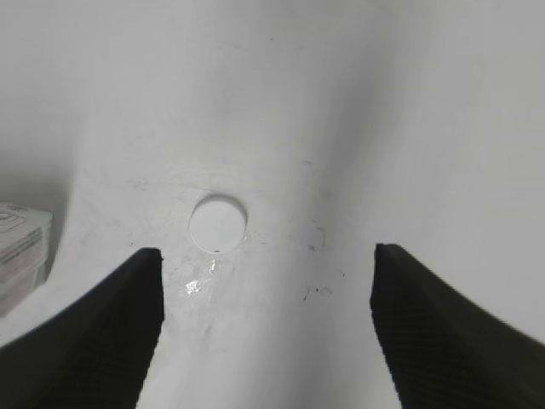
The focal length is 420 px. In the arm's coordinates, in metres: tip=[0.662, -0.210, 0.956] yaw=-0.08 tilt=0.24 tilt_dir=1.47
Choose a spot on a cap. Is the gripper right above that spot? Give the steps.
Cap: at (219, 225)
Spot straight below the gripper: (264, 178)
Error right in the picture ≈ -0.032 m
Error up in the picture ≈ -0.034 m
Picture right, in the arm's axes = (cos(yaw), sin(yaw)) = (cos(-0.08), sin(-0.08)) = (0.997, -0.080)
Picture up, in the arm's axes = (-sin(yaw), cos(yaw)) = (0.080, 0.997)
Move = error right × picture right + error up × picture up = -0.032 × (0.997, -0.080) + (-0.034) × (0.080, 0.997) = (-0.035, -0.031) m
Goal = tip + move = (0.662, -0.210) + (-0.035, -0.031) = (0.627, -0.241) m
Distance to move = √((-0.035)² + (-0.031)²) = 0.047 m
Lined up (within 0.02 m)? 0.047 ≥ 0.02, so no
